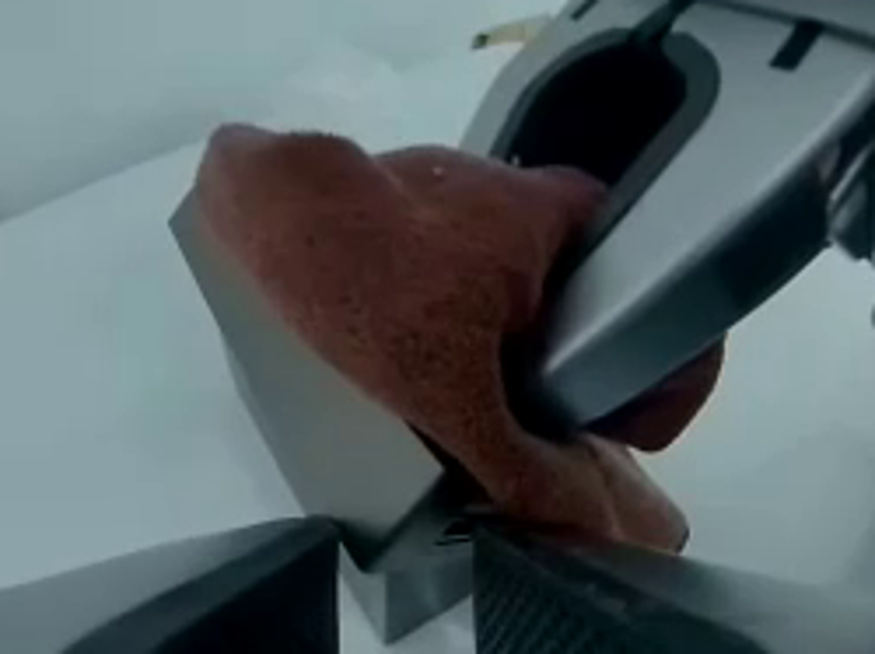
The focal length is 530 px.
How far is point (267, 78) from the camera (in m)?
0.616
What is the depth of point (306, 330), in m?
0.091
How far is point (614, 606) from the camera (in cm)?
5.6
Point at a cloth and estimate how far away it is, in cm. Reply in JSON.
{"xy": [460, 278], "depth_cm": 8.6}
